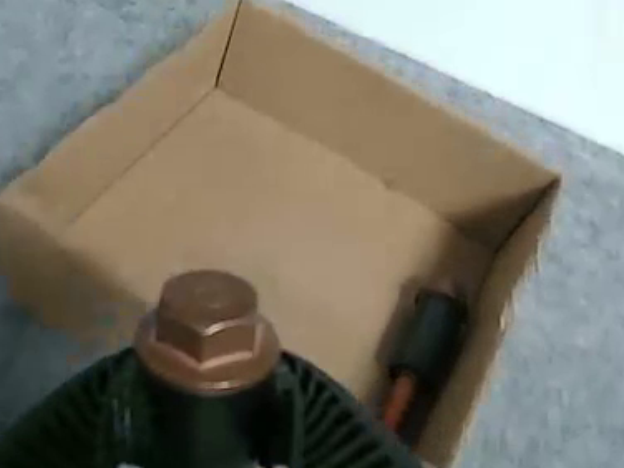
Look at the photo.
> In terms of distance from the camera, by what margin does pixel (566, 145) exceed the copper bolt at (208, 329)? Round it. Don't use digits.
twelve inches
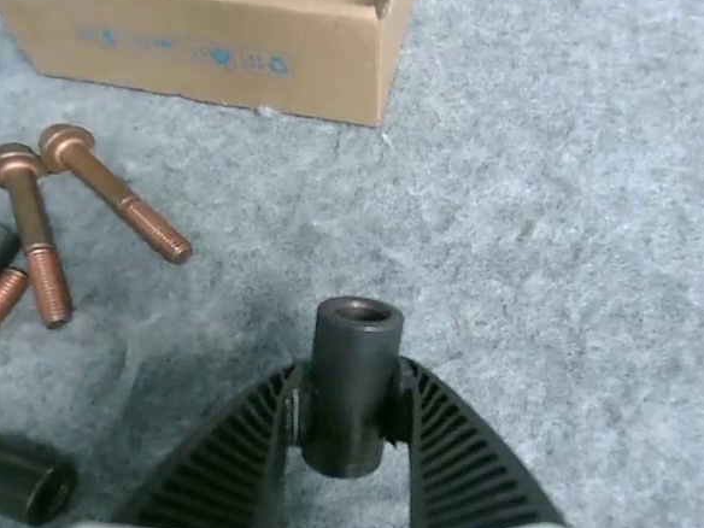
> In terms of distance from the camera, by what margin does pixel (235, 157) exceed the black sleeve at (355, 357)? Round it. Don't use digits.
four inches
